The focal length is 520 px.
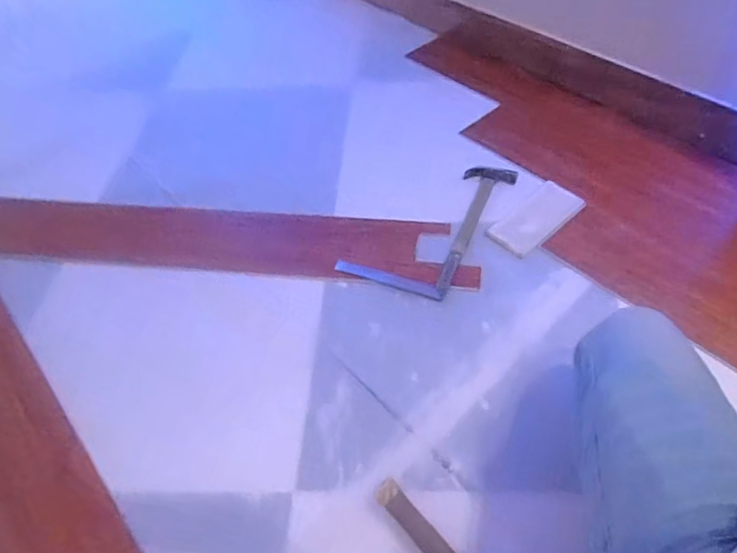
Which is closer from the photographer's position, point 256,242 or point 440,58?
point 256,242

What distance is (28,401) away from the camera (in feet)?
3.123

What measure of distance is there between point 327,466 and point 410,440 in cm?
14.1

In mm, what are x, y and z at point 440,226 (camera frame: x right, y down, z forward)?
(158, -109, 1117)

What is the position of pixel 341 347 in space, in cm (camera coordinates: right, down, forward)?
(-4.8, 13.1, 96.1)

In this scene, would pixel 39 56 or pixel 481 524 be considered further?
pixel 39 56

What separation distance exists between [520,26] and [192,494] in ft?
4.238

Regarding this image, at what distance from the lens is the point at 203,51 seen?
1730mm

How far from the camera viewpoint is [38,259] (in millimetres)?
1153

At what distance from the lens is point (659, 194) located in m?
1.101

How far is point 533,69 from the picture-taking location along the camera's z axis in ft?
4.387

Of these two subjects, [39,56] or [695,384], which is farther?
[39,56]

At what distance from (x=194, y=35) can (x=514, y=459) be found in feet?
5.217

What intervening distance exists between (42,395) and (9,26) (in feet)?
4.927

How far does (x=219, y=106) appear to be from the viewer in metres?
1.839

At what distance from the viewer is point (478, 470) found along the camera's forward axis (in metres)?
0.822

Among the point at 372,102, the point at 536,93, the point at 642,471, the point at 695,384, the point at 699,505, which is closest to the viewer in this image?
the point at 699,505

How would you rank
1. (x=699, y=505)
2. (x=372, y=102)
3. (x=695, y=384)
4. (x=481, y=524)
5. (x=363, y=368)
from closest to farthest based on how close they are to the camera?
(x=699, y=505)
(x=695, y=384)
(x=481, y=524)
(x=363, y=368)
(x=372, y=102)

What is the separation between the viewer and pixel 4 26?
1.835 meters

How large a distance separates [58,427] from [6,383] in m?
0.157

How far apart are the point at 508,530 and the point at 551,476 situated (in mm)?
116

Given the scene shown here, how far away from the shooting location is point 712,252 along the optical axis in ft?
3.255

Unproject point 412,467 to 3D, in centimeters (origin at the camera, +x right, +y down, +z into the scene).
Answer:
(7.2, 30.6, 82.5)
